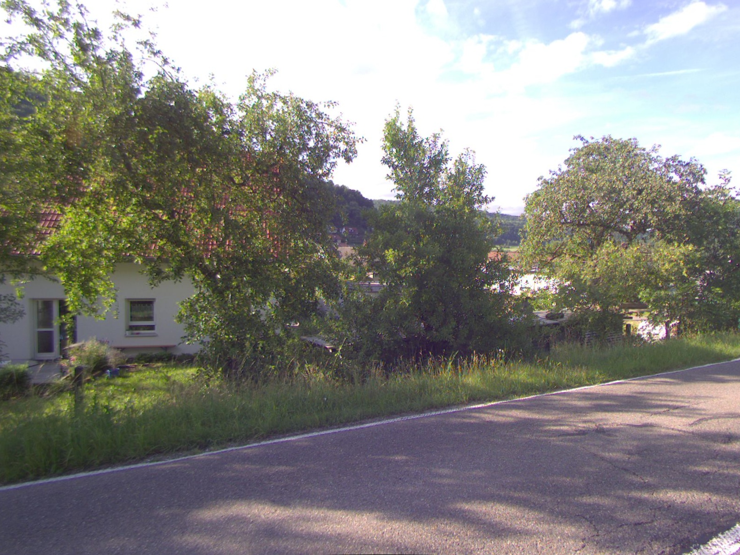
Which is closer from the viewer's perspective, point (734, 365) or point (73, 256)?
point (734, 365)

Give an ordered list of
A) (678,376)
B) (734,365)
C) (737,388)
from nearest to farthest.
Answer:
(737,388), (678,376), (734,365)

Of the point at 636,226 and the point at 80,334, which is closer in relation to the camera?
the point at 636,226

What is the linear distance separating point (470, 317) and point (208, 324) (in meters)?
5.00

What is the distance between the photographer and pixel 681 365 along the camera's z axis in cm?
821

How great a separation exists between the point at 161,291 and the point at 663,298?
1747 cm

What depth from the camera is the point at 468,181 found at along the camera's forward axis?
345 inches

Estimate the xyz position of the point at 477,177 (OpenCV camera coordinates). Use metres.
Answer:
(2.08, -1.86, 8.76)

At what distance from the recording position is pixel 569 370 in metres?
7.26

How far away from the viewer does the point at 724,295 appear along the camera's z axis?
1592cm

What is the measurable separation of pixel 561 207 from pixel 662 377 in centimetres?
1008

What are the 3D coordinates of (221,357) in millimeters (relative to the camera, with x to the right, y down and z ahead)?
(-2636, 1374, 8159)

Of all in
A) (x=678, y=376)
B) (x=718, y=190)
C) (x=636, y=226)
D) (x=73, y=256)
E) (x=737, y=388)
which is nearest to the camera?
(x=737, y=388)

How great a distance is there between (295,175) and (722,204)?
13.4 metres

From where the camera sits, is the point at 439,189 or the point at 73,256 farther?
the point at 73,256

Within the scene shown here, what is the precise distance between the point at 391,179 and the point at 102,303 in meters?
9.98

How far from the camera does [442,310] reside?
8.22 meters

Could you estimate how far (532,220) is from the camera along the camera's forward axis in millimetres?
16698

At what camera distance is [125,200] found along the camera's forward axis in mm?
10684

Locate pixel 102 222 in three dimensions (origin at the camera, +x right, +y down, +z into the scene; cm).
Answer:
(-582, -115, 1011)

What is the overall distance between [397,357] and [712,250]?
43.1ft

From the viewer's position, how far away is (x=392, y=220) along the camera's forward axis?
9634mm

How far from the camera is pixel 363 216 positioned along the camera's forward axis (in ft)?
32.1
